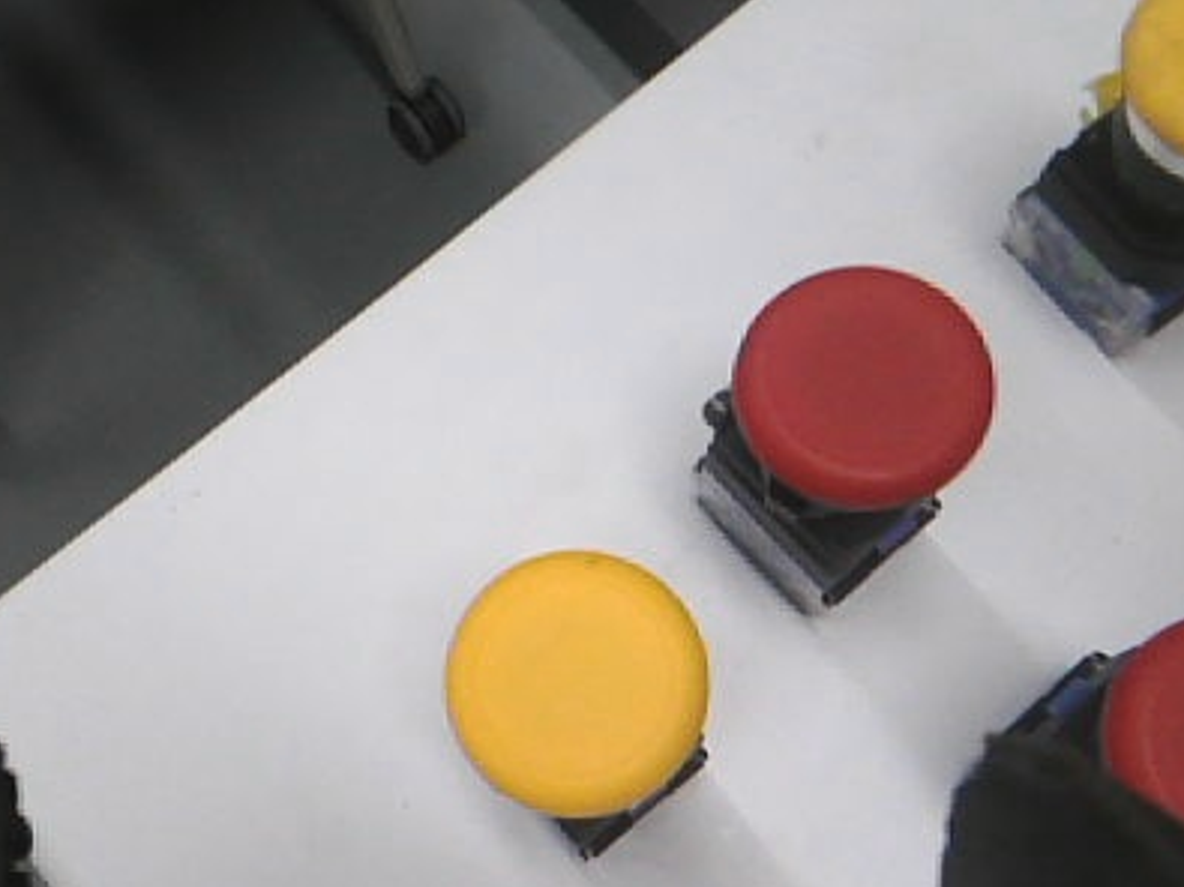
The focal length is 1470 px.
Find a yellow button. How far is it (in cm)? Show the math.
Location: (580, 660)
Opposite edges: (577, 552), (577, 816)
Size in pixels = 816 - 552 = 264 px
Real size ~ 4.2 cm
Depth = focal length * real size / size in pixels = 1470 * 4.2 / 264 = 23.4 cm
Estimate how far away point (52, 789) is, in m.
0.298
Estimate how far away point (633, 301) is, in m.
0.321
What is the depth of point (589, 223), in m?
0.330
